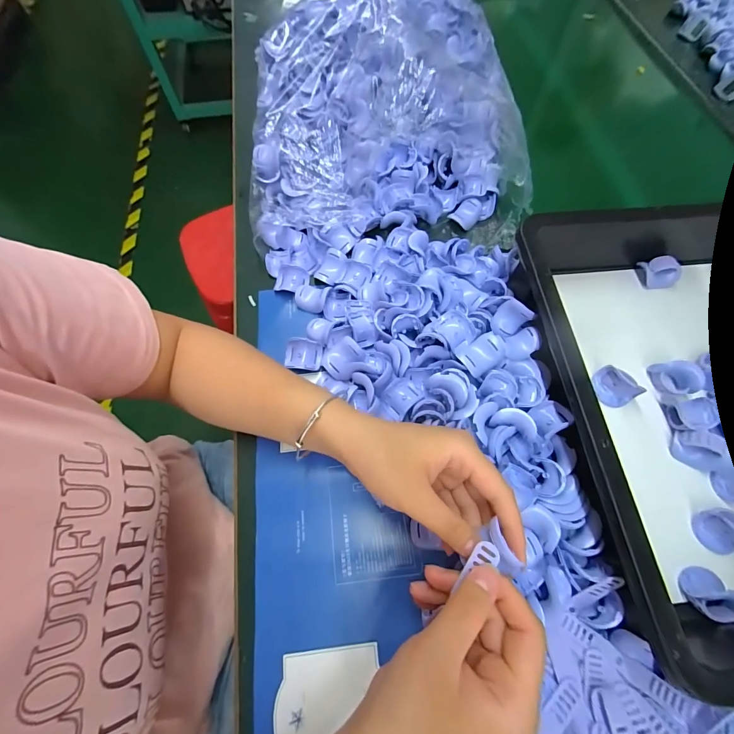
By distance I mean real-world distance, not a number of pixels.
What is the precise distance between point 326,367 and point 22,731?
0.267 metres

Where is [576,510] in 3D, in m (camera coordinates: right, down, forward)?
(0.164, 0.112, 0.274)

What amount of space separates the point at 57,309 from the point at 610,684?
0.443 meters

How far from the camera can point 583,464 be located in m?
0.288

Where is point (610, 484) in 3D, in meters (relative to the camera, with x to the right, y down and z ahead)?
(0.167, 0.081, 0.241)

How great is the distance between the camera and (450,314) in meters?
0.334

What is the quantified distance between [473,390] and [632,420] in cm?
15.6

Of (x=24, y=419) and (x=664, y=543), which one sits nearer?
(x=24, y=419)

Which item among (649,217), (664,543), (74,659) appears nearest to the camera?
(74,659)

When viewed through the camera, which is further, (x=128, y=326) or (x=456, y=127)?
(x=456, y=127)

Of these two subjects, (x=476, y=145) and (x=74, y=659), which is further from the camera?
(x=476, y=145)

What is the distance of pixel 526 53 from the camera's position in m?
0.872

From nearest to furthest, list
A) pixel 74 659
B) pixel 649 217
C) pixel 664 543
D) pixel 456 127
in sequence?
pixel 74 659 → pixel 664 543 → pixel 649 217 → pixel 456 127

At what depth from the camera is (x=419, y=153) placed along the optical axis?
0.444 meters

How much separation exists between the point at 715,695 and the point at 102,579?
1.135ft

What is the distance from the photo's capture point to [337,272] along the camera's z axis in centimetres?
39.6

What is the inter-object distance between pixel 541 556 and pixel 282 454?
230 millimetres

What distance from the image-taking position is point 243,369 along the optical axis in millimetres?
300

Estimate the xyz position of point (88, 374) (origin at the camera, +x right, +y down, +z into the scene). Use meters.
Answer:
(-0.186, 0.005, 0.235)

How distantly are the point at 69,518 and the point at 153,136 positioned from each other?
2138mm

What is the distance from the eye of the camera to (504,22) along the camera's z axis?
81.7 cm

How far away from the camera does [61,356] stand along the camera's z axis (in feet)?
0.696

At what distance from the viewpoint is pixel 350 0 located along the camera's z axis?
44.3 centimetres
